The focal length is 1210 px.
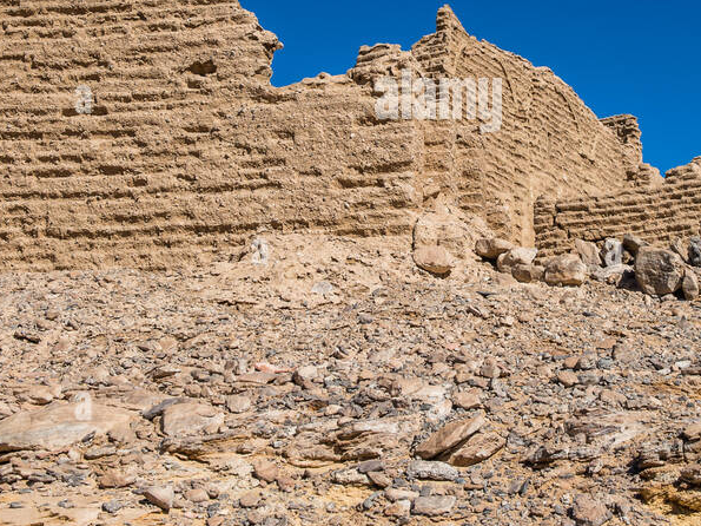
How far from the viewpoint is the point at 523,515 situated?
26.0ft

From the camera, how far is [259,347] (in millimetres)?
11008

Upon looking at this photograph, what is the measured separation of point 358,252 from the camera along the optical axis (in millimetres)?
12912

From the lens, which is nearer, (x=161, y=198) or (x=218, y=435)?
(x=218, y=435)

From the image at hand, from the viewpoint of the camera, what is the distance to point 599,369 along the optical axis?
9947mm

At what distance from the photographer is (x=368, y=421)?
30.2 feet

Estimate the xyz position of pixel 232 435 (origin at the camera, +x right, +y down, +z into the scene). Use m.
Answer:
(-0.86, 1.27, 9.18)

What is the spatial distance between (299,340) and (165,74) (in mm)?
4419

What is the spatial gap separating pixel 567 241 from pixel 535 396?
21.0 ft

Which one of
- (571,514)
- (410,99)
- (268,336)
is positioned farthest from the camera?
(410,99)

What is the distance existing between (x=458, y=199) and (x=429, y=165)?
0.58m

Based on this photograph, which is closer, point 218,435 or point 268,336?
point 218,435

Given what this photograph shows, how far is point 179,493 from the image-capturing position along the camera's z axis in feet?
27.7

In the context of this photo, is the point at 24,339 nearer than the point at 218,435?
No

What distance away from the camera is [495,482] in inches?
329

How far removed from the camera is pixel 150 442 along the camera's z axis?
9237mm

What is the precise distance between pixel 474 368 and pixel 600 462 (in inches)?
76.1

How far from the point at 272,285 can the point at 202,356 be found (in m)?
1.73

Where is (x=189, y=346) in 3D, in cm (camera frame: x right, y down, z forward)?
(-145, 74, 1121)

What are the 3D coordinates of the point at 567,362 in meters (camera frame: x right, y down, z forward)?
(1.82, 0.84, 10.16)

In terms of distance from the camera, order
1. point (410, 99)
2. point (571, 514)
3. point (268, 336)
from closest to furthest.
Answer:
point (571, 514) < point (268, 336) < point (410, 99)

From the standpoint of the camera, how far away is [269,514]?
27.1 ft

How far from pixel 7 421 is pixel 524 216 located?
25.0 feet
